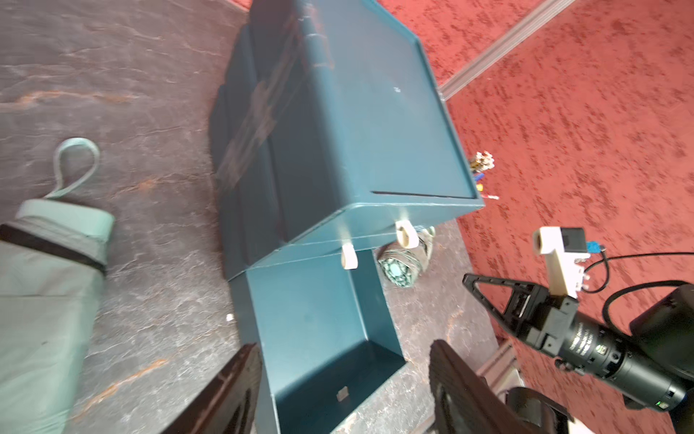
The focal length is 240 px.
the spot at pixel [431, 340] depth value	18.6 in
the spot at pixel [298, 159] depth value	6.2 in
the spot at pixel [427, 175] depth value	7.7 in
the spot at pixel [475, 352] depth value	21.8 in
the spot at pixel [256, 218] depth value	8.0 in
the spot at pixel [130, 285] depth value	9.0 in
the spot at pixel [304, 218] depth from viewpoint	5.9 in
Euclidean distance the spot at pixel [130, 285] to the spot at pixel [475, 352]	25.2 in
